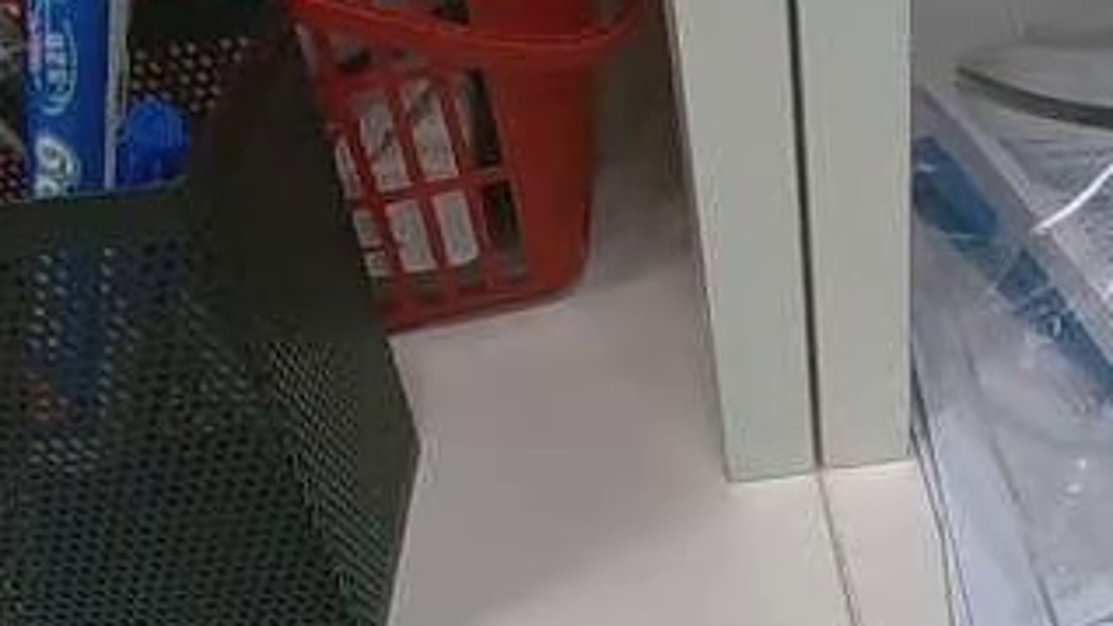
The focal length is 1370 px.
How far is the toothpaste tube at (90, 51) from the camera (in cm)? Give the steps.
True size ≈ 1.6 cm
Edge pixels: (26, 50), (128, 52)
Apparent size = √((128 − 26)² + (52 − 50)²) = 102 px
Depth = focal length × true size / apparent size = 1370 × 1.6 / 102 = 21.5 cm
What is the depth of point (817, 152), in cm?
23.8
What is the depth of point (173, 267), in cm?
19.9
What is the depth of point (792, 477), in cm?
28.8
